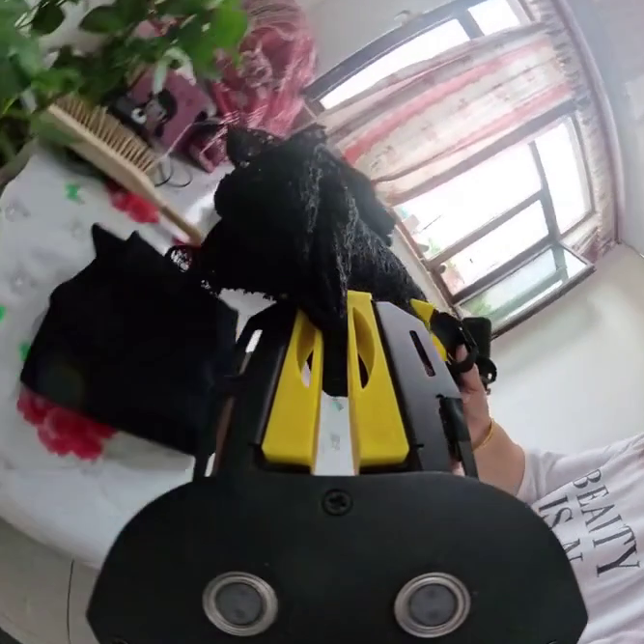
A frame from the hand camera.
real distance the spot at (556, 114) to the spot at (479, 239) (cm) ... 149
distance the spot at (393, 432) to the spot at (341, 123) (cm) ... 214
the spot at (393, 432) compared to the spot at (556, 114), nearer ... spot at (393, 432)
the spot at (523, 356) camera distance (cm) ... 238
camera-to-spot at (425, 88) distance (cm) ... 135
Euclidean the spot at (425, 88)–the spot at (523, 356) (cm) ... 269
